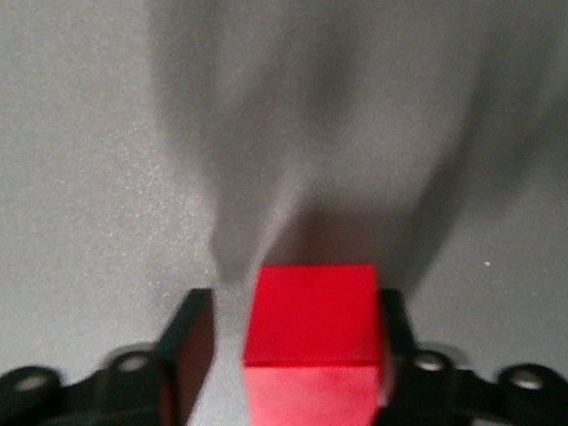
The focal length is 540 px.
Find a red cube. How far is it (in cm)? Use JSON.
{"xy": [312, 349], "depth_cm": 13.3}
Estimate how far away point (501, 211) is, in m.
0.155
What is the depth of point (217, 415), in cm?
20.1
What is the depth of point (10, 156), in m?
0.152
